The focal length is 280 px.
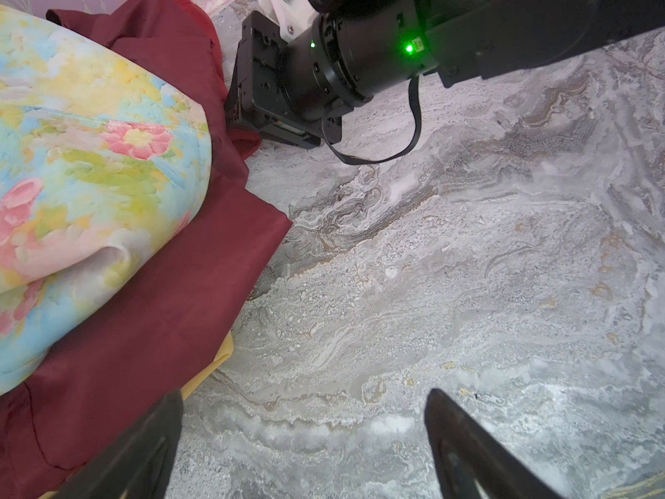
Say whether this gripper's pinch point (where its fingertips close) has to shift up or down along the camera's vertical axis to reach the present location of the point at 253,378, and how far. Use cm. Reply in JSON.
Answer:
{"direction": "down", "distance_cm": 5.5}

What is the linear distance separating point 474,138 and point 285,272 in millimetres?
227

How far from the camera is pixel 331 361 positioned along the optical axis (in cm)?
24.1

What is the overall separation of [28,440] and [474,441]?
25.5 centimetres

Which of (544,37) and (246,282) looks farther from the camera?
(246,282)

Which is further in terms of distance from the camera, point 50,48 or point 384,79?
point 50,48

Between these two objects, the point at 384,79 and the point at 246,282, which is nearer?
the point at 384,79

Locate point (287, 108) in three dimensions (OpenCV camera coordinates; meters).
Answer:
(-0.036, -0.103, 0.214)

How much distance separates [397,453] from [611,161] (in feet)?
1.011

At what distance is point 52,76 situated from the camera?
189mm

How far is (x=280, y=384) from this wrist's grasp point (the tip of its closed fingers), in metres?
0.157

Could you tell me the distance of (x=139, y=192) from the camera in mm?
160

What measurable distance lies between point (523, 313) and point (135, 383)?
0.292 m

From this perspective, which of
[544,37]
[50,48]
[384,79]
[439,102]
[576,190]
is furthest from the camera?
[439,102]

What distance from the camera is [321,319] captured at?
0.251m

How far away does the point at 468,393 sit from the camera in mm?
233

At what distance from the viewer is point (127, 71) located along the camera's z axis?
21.7 centimetres

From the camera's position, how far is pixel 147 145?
0.190 m

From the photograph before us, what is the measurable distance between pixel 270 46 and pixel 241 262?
0.152 meters

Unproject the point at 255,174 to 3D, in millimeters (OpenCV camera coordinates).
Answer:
(-84, -75, 293)

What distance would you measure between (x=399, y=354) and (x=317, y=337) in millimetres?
69

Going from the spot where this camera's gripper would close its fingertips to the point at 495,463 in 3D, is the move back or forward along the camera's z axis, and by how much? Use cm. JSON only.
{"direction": "back", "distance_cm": 2.6}

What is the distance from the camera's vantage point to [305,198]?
0.933ft

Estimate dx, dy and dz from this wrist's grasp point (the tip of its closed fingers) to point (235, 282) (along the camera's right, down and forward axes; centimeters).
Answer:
(-6.0, -2.7, 10.3)

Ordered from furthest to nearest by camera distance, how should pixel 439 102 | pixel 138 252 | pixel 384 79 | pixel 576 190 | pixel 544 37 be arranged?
pixel 439 102, pixel 576 190, pixel 384 79, pixel 138 252, pixel 544 37

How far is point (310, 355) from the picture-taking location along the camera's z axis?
0.242 metres

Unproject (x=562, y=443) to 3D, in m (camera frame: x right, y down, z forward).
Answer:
(0.164, 0.131, 0.224)
